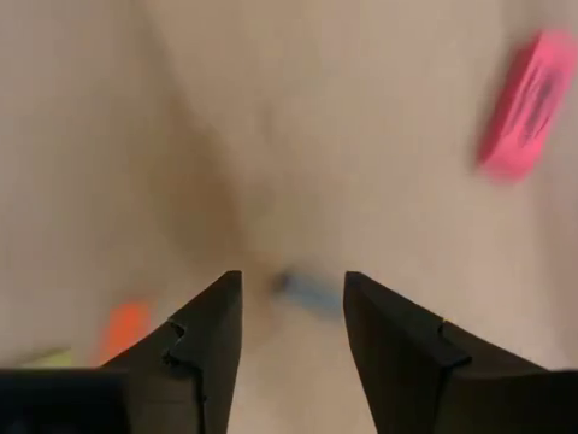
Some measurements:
1. Relative to the gripper's current aim, how far over and up or down is the pink eraser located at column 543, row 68, in cm? Use a full sentence.
For the TCP to aim directly at the pink eraser, the required in-plane correction is 9 cm to the right and 6 cm up.
2. how far ahead along the gripper direction is the pink eraser
Answer in cm. Use a full sentence.
Projected onto the approach axis, the distance from the fingertips to the pink eraser comes to 5 cm.
